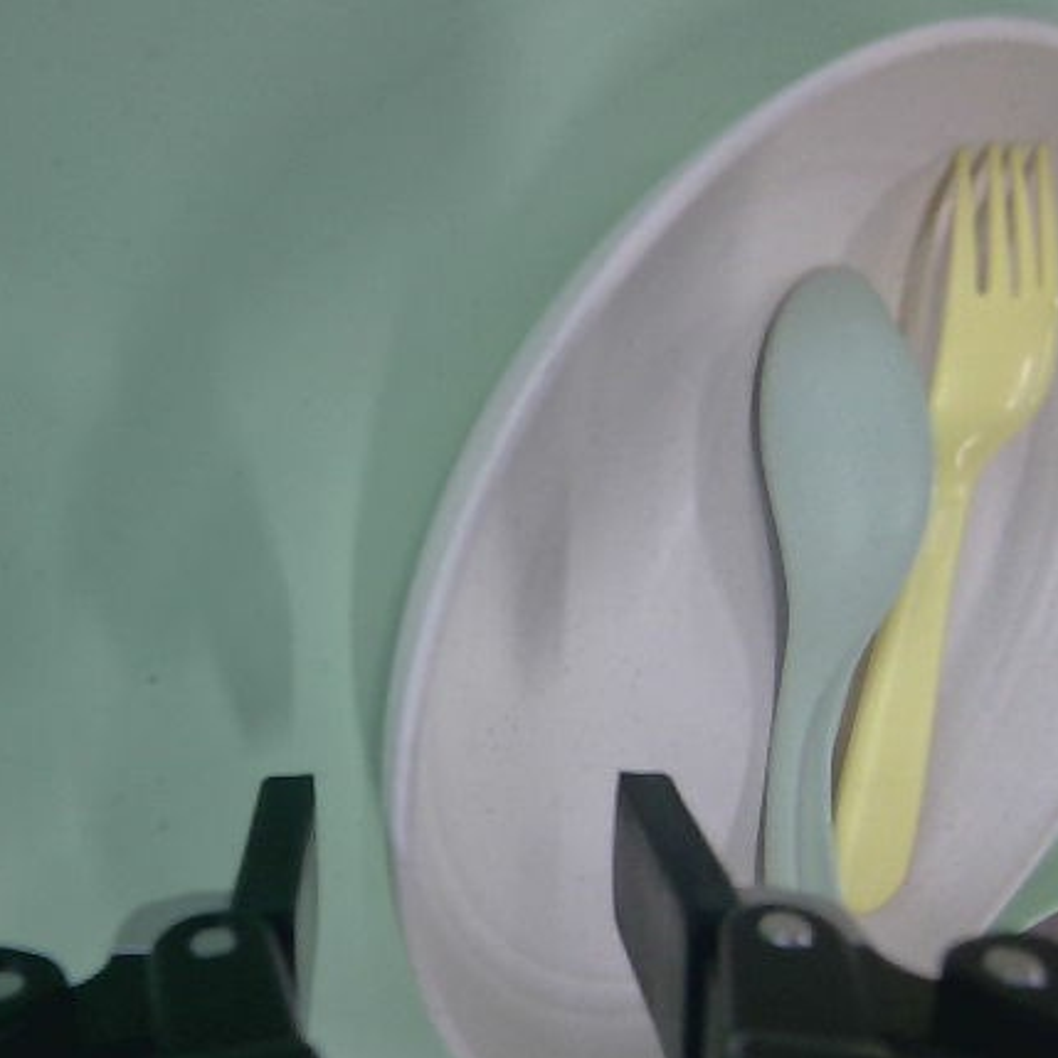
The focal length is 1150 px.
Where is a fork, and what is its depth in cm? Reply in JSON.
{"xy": [995, 371], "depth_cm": 20.0}
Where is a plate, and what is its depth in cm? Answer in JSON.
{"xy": [590, 637], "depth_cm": 20.1}
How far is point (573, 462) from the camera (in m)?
0.185
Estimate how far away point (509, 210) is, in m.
0.166
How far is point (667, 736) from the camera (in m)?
0.222
